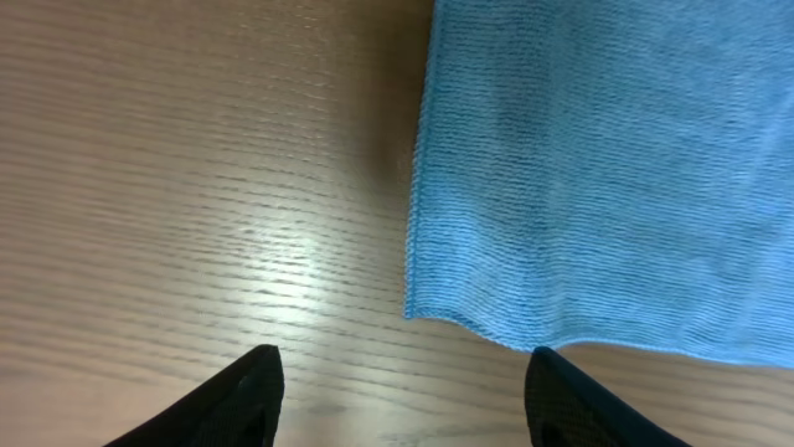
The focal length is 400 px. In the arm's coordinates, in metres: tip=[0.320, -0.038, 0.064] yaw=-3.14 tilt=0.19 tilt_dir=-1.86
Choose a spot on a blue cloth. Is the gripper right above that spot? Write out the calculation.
Blue cloth: pixel (602, 221)
Spot straight below the gripper: (387, 254)
Offset right in the image ≈ 0.089 m
Offset up in the image ≈ 0.016 m
Image right, in the arm's axes = (cos(yaw), sin(yaw)) = (cos(-3.14), sin(-3.14)) = (-1.000, -0.002)
Image up, in the arm's axes = (-sin(yaw), cos(yaw)) = (0.002, -1.000)
Move = offset right × image right + offset up × image up = 0.089 × (-1.000, -0.002) + 0.016 × (0.002, -1.000) = (-0.089, -0.016) m
Target = tip + move = (0.320, -0.038) + (-0.089, -0.016) = (0.231, -0.054) m
Distance to move = √((-0.089)² + (-0.016)²) = 0.090 m
Lined up (within 0.02 m)? 0.090 ≥ 0.02, so no
